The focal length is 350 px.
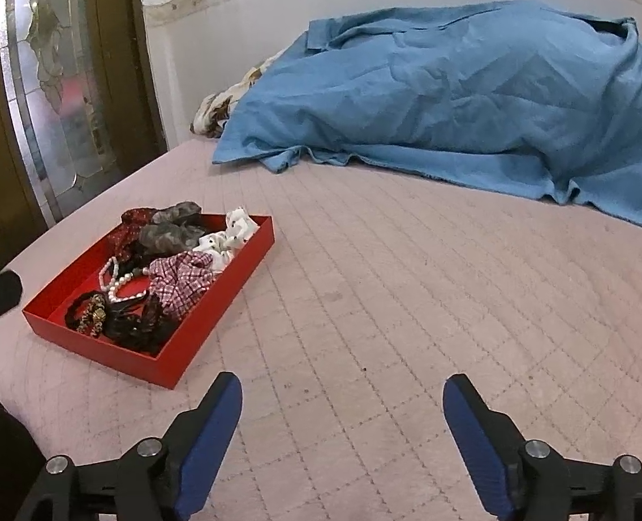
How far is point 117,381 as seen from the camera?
0.253m

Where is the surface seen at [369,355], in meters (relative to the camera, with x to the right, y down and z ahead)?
(0.038, 0.075, 0.266)

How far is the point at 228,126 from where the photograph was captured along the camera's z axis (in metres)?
0.753

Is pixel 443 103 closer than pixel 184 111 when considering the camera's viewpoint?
Yes

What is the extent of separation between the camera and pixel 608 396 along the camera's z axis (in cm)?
18.9

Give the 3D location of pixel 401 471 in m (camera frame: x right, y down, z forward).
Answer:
(0.048, 0.128, 0.178)

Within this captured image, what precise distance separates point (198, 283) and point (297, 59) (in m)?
0.762

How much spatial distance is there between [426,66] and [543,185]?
30.4 cm

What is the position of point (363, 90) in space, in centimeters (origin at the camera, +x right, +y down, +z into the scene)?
(7.8, -33.6, 61.9)

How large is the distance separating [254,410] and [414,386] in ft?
0.386

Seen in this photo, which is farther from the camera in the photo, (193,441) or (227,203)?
(227,203)

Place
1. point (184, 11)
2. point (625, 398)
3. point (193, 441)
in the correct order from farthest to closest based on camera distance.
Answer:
point (184, 11)
point (625, 398)
point (193, 441)

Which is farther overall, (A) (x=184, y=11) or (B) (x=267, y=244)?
(A) (x=184, y=11)

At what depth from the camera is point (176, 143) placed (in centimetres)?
130.9

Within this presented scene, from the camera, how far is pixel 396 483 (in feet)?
0.565

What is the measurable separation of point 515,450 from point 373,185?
0.520m

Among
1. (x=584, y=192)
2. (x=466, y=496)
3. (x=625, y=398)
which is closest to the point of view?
(x=466, y=496)

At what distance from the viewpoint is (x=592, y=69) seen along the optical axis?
397 mm

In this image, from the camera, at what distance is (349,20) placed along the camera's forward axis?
31.27 inches

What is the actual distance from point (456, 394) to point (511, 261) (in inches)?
12.33

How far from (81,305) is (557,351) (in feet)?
1.634

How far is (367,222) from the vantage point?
452 mm

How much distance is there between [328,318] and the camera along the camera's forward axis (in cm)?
30.6
